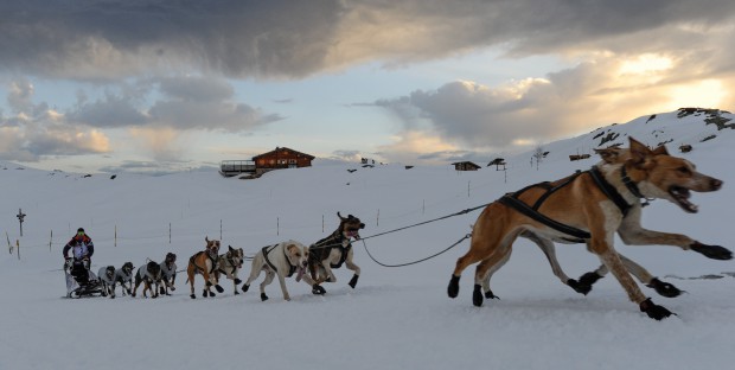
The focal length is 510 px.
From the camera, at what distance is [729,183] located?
748 inches

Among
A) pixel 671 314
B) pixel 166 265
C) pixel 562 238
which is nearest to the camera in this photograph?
pixel 671 314

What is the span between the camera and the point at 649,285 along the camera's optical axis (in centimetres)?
479

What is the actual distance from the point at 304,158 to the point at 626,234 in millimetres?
74436

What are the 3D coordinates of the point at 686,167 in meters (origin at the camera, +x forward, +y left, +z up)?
(4.29, -2.66, 0.14)

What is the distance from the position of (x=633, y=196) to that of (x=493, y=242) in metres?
1.41

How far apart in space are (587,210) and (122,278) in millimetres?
13824

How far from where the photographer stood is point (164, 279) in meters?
14.3

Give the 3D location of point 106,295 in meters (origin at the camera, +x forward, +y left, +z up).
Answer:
(15.08, 7.66, -3.25)

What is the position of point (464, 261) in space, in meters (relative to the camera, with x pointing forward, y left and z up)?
(5.48, -1.03, -0.81)

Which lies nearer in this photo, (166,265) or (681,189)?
(681,189)

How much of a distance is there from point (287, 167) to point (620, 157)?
72375 millimetres

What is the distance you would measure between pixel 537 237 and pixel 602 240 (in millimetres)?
1344

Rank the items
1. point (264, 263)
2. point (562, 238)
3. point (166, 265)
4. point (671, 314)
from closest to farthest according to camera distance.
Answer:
point (671, 314) < point (562, 238) < point (264, 263) < point (166, 265)

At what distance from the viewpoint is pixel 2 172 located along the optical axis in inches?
3083

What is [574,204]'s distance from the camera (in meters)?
4.85

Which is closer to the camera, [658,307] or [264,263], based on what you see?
[658,307]

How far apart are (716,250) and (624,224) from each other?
756 mm

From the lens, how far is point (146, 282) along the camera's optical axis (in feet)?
46.9

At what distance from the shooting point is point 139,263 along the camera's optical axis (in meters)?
24.9

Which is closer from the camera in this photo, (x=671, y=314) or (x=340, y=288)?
(x=671, y=314)

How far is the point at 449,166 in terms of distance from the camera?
246 feet

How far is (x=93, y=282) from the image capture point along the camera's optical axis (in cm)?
1516
